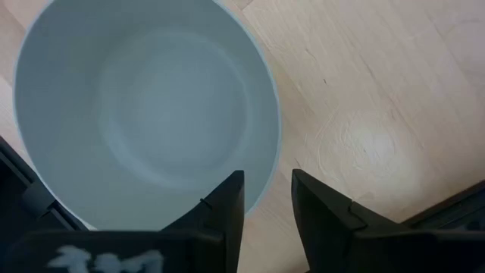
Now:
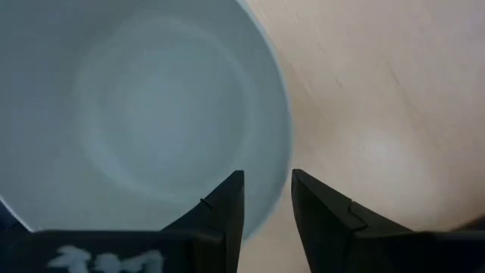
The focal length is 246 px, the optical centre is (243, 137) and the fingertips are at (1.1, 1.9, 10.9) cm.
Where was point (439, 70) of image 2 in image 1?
[409, 68]
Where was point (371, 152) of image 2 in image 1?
[356, 139]
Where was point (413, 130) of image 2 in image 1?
[390, 120]
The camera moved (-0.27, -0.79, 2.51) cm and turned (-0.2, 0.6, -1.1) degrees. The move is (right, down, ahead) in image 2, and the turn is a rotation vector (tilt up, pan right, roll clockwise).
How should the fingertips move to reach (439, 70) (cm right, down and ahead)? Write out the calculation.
Match in image 1: (409, 68)
Lens distortion: small
Corrected for the turn = (409, 68) rotated by (0.2, -0.6, 1.1) degrees = (407, 71)
Disparity in x = 407 - 439 = -32 px
Pixels from centre = 407 - 243 = 164 px
Depth = (focal length * move right - pixels from centre * move ahead) / disparity = (246 * (-0.27) - 164 * 2.51) / (-32) = (-66.42 - 411.64) / (-32) = -478.06 / (-32) = 14.9 cm
Right of the camera = (x - centre x) * depth / focal length = (439 - 243) * 14.9 / 246 = 11.9 cm
Down from the camera = (y - centre y) * depth / focal length = (70 - 137) * 14.9 / 246 = -4.1 cm
Offset = (right, down, depth) - fingertips = (11.9, -4.1, 14.9) - (1.1, 1.9, 10.9) = (10.8, -6.0, 4.0) cm
Between the fingers? no
